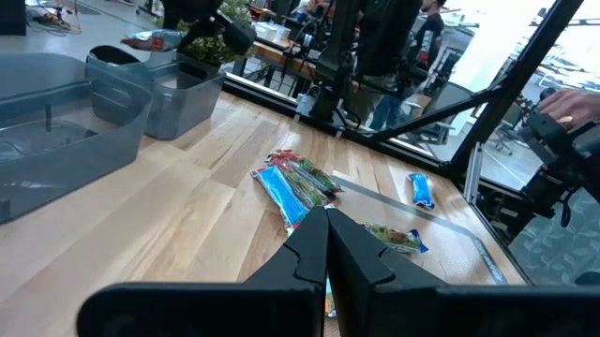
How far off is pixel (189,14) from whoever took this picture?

384 mm

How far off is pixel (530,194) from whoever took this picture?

773 mm

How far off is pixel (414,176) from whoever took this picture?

621 mm

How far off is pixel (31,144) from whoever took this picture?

336 mm

